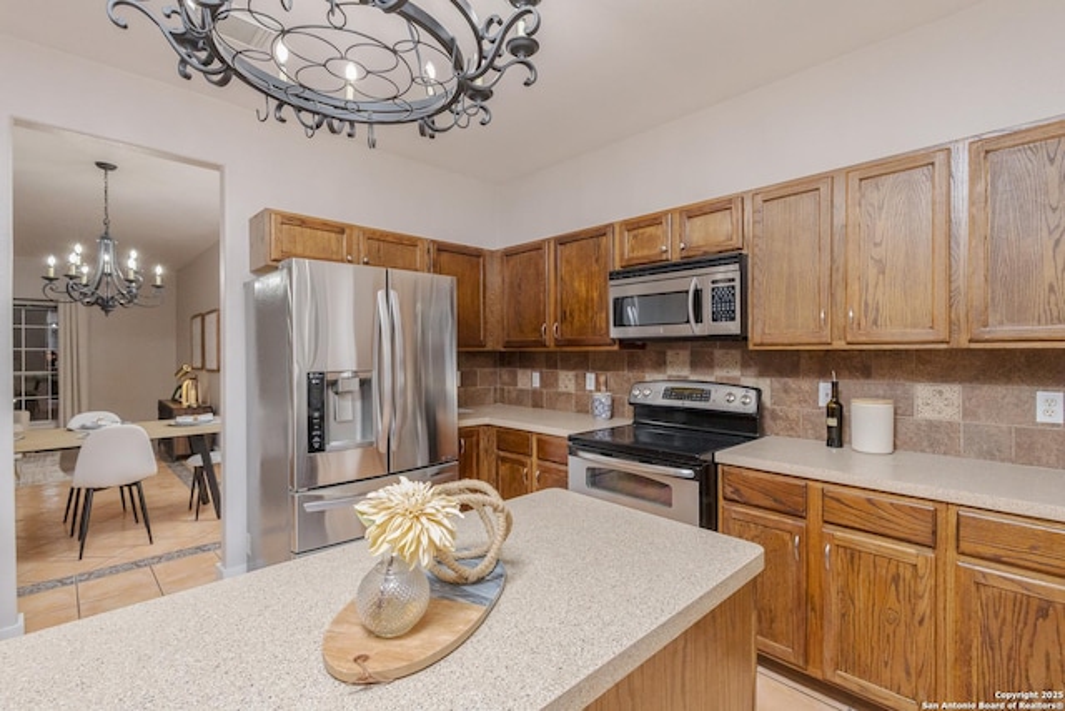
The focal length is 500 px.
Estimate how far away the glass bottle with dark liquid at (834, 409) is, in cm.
226.0
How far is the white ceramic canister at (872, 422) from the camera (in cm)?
211.5
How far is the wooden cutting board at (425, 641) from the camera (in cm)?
78.3
